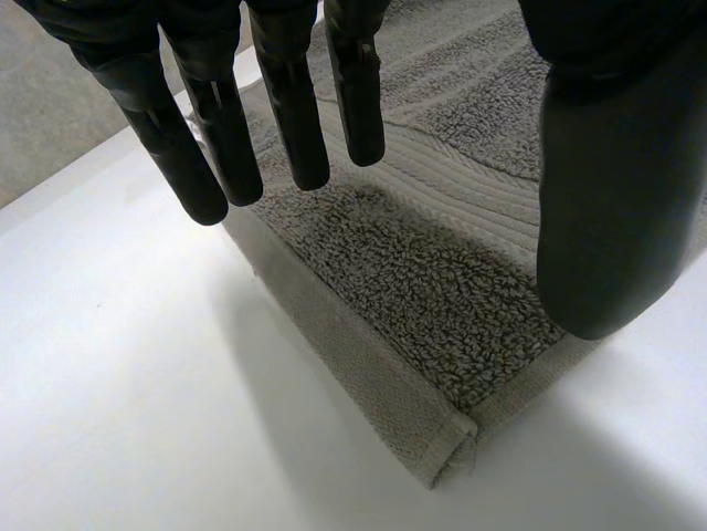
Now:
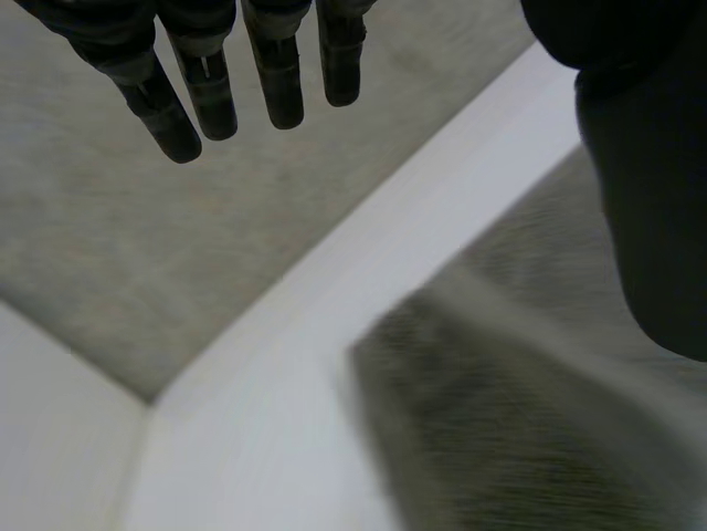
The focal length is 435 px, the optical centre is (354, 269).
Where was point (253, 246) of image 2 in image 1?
[83, 91]
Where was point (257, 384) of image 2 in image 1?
[62, 212]
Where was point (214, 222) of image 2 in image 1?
[35, 53]
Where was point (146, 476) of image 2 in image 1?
out of view
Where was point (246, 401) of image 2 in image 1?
[48, 225]
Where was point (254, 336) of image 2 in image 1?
[72, 179]
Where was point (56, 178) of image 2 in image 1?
out of view
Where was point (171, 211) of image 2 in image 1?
out of view
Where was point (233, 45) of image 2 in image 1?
out of view
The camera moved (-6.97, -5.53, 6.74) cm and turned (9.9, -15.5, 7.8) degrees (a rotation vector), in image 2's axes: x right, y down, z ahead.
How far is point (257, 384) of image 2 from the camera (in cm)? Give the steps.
Same point in image 1: (62, 212)
Lens distortion: small
Without the rotation = (62, 212) rotated by (-9.9, 15.5, -7.8) degrees = (210, 318)
Shift in y = 318 - 384 = -66 px
Pixels from centre = 318 - 269 = 49 px
Depth = (focal length × move down - pixels from centre × move ahead) / shift = (435 × (-5.53) - 49 × 6.74) / (-66) = (-2405.55 - 330.26) / (-66) = -2735.81 / (-66) = 41.5 cm
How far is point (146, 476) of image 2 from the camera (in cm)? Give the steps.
Same point in image 1: out of view, so can't triangulate
Estimated depth ≈ 44.4 cm
